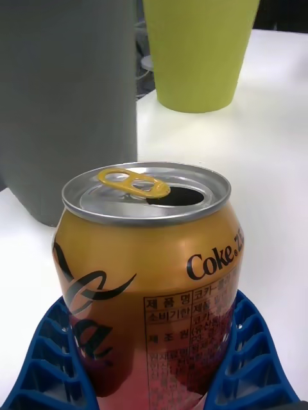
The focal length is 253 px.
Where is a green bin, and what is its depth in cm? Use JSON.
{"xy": [196, 55], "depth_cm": 40.3}
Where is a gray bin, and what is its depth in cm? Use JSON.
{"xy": [67, 103], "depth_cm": 19.4}
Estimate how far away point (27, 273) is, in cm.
27.1
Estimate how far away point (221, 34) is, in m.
0.381
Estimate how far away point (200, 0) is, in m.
0.343
